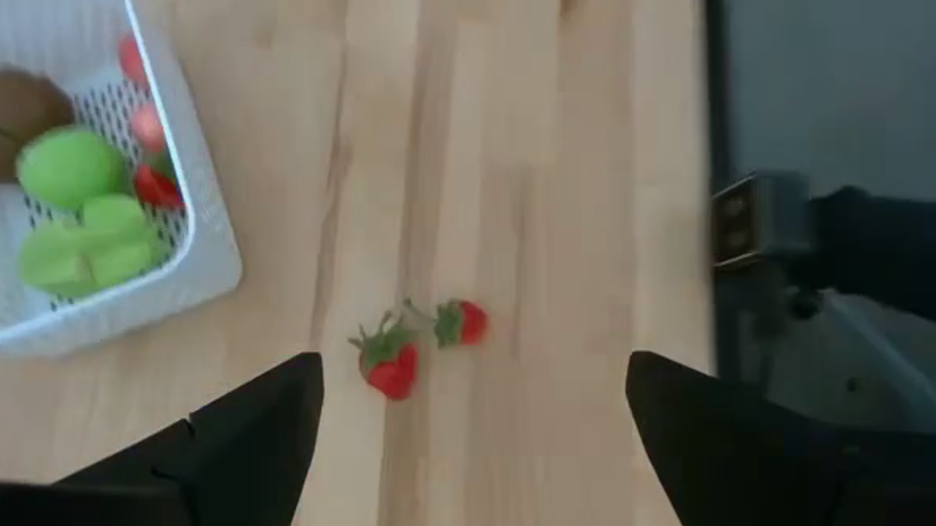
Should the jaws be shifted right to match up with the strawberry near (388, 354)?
nope
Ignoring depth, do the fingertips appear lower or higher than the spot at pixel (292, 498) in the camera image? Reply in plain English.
In the camera image, the fingertips appear higher than the spot at pixel (292, 498).
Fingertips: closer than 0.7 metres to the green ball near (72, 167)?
yep
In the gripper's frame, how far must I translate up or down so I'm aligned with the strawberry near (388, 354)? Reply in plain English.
In the tool frame, the vertical correction needed to align with the strawberry near (388, 354) is 0.073 metres down.
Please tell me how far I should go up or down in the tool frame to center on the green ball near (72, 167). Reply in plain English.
In the gripper's frame, the vertical correction needed to align with the green ball near (72, 167) is 0.024 metres up.
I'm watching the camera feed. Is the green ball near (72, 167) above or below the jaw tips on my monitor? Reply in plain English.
In the photo, the green ball near (72, 167) is above the jaw tips.
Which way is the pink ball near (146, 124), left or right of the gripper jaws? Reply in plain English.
Measured against the claw, the pink ball near (146, 124) lies left.
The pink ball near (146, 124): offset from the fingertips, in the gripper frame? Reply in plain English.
In the end effector's own frame, reaching the pink ball near (146, 124) takes a move of 0.179 metres left, 0.045 metres up and 0.216 metres forward.
